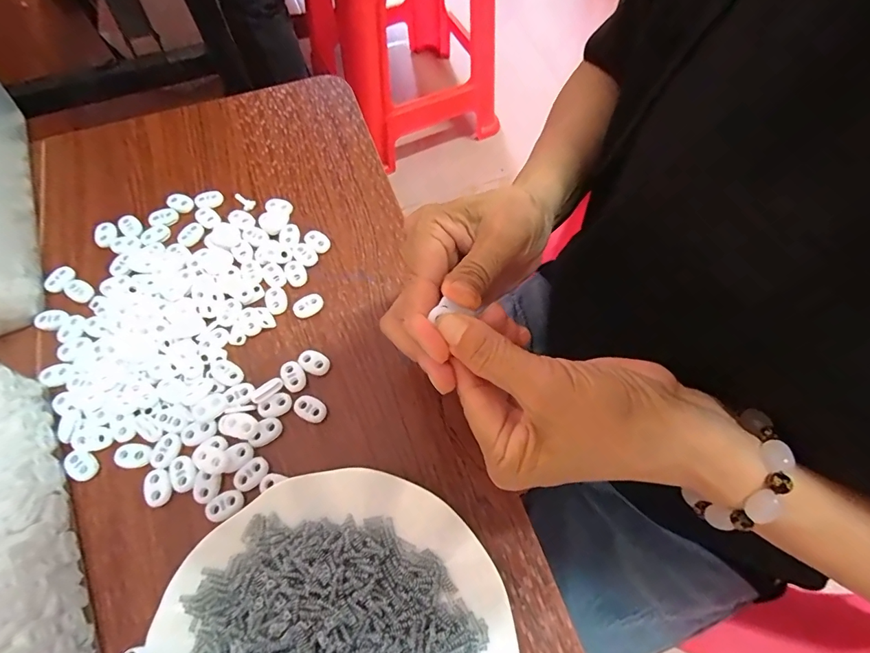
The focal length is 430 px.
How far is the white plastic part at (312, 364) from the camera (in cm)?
30.9
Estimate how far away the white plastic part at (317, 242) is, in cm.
35.1
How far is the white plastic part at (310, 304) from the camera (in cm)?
32.8
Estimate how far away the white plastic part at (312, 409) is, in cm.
29.6
